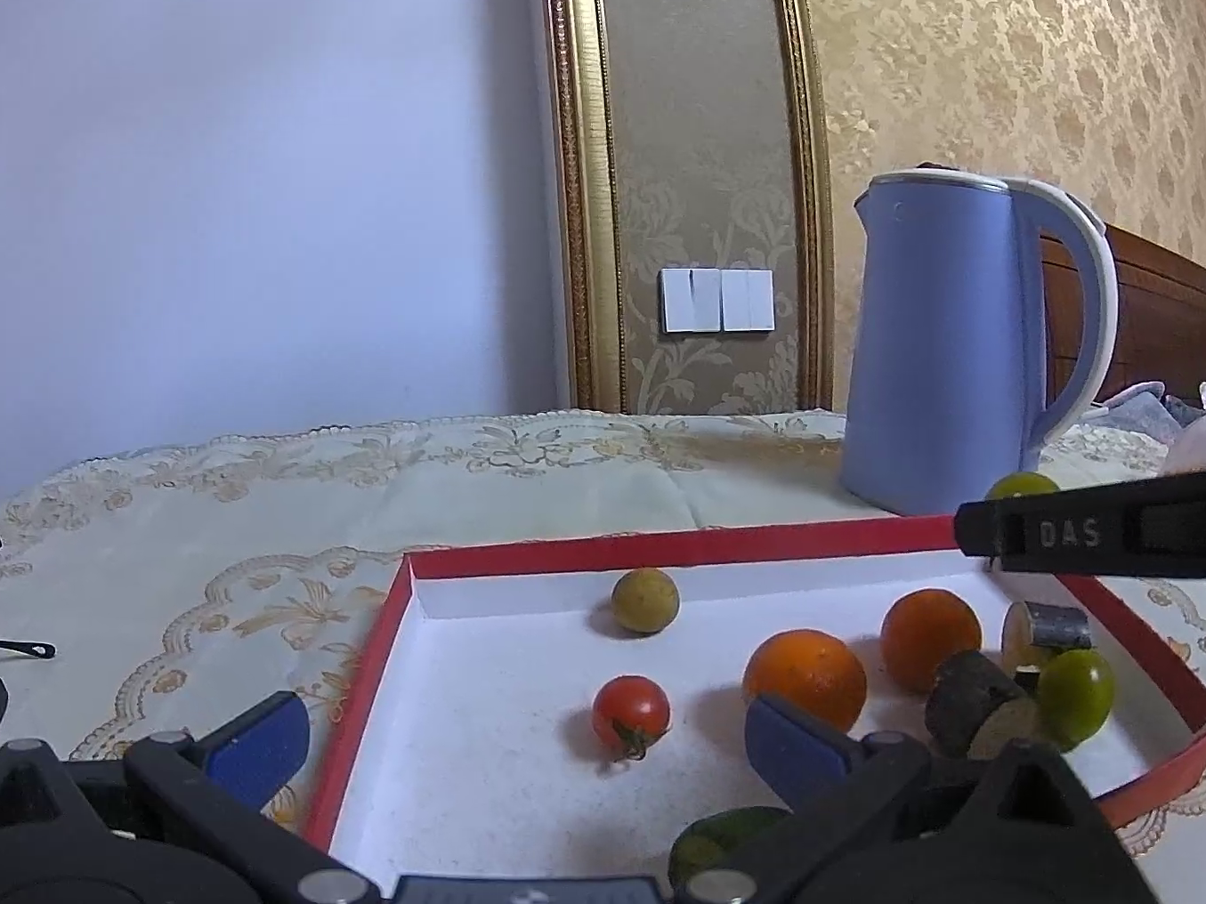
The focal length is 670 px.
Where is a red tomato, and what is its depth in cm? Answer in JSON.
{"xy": [628, 710], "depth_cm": 21.0}
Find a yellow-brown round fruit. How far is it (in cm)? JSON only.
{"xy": [643, 597], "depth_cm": 27.8}
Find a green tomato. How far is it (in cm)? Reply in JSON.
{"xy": [1073, 686], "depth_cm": 17.6}
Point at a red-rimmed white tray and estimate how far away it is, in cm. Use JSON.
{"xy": [460, 762], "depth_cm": 22.2}
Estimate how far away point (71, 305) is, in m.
0.80
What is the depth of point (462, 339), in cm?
92.3
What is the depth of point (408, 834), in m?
0.19
